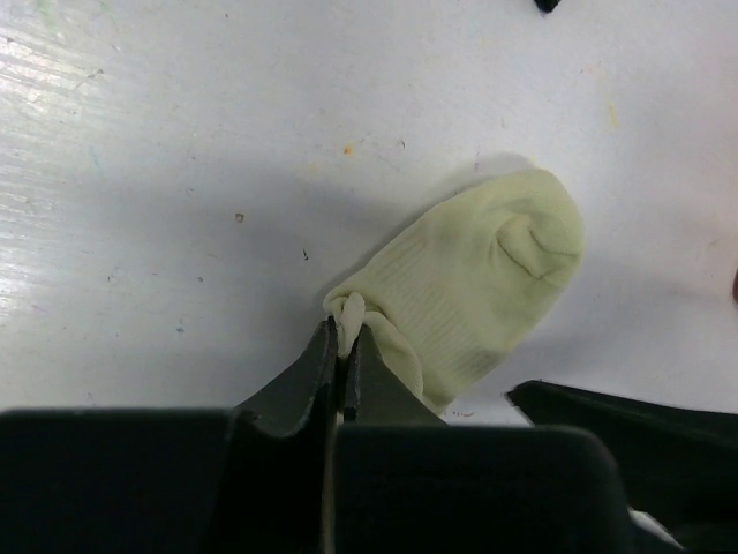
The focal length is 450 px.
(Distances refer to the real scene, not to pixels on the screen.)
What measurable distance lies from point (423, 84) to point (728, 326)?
0.31 meters

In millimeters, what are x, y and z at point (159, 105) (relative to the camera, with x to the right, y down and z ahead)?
(-58, -49, 126)

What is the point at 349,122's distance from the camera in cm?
15.4

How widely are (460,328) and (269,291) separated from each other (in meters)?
0.08

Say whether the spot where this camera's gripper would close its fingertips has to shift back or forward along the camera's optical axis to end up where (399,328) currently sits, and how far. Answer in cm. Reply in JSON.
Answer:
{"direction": "forward", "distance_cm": 1.9}

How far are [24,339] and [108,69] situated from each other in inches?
3.04

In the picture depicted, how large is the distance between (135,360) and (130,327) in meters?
0.01

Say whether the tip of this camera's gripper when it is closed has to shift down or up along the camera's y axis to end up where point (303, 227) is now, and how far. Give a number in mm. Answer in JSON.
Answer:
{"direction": "up", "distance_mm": 35}

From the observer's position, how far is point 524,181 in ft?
0.57

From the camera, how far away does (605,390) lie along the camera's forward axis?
26.9cm

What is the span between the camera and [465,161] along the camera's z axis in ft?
0.59

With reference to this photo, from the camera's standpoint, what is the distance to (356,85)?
0.15 m

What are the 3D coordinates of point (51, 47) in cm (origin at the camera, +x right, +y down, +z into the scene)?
(-7.9, -5.8, 11.2)

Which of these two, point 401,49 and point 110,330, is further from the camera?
point 401,49

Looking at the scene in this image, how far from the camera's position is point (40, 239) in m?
0.12

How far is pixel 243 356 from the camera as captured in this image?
155 mm

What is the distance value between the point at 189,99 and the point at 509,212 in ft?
0.39

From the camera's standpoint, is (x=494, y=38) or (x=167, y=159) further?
(x=494, y=38)

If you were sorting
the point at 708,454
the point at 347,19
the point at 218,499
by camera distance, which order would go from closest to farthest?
the point at 218,499
the point at 708,454
the point at 347,19

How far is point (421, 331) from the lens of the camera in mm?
174

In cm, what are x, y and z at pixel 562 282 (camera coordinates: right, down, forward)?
(8.2, 0.1, 19.0)

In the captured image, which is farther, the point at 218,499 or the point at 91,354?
the point at 91,354

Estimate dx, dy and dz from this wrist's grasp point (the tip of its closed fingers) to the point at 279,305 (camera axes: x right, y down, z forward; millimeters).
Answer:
(-25, -9, 8)

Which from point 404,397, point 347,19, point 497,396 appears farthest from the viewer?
point 497,396

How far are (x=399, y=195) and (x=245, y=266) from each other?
0.206 feet

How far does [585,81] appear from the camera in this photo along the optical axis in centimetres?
20.1

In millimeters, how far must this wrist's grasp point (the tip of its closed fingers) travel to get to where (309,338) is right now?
23
